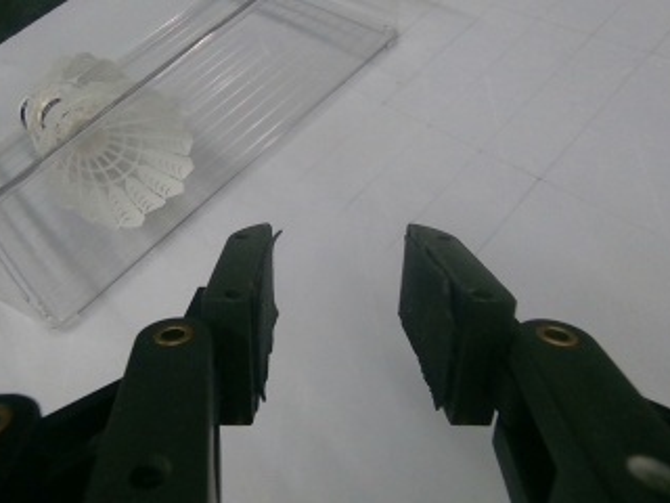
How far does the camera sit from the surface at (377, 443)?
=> 16.4 cm
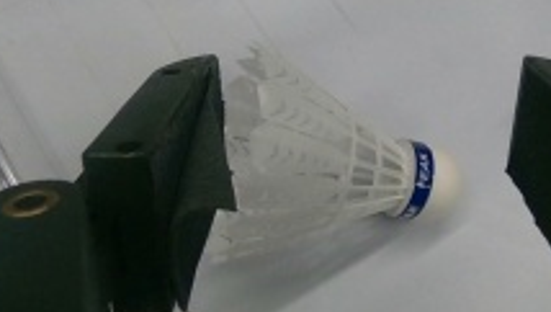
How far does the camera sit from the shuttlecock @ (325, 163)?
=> 15.1 cm
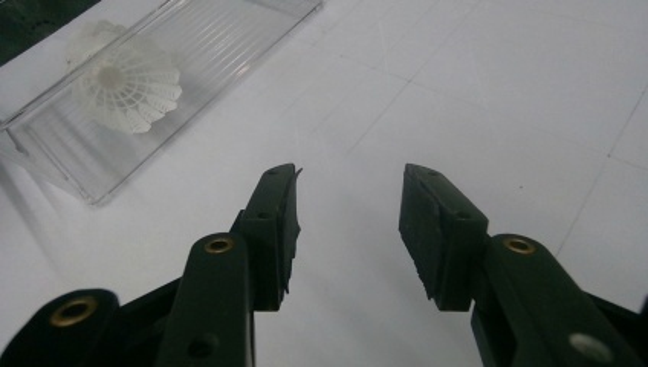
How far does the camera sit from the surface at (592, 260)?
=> 15.0 cm
